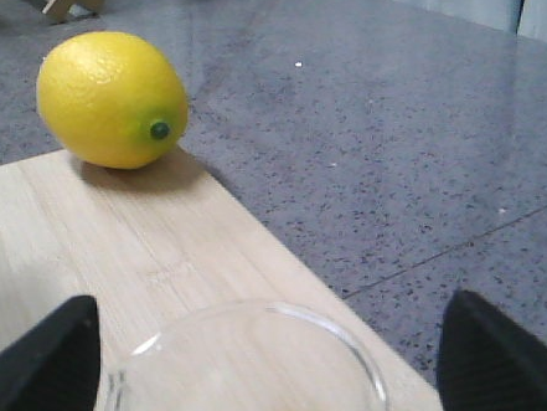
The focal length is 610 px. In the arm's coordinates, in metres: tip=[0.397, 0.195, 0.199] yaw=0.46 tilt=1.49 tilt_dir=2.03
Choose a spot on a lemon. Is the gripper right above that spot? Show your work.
Lemon: pixel (111, 94)
Spot straight below the gripper: below the picture
Error right in the picture ~ -0.073 m
Error up in the picture ~ 0.164 m
Picture right, in the arm's axes = (cos(yaw), sin(yaw)) = (cos(0.46), sin(0.46)) = (0.896, 0.444)
Picture up, in the arm's axes = (-sin(yaw), cos(yaw)) = (-0.444, 0.896)
Move = error right * picture right + error up * picture up = -0.073 * (0.896, 0.444) + 0.164 * (-0.444, 0.896) = (-0.138, 0.115) m
New position = tip + move = (0.397, 0.195) + (-0.138, 0.115) = (0.259, 0.310) m
Length of the move = sqrt((-0.138)**2 + 0.115**2) = 0.180 m
Lined up (within 0.02 m)? 0.180 >= 0.02, so no
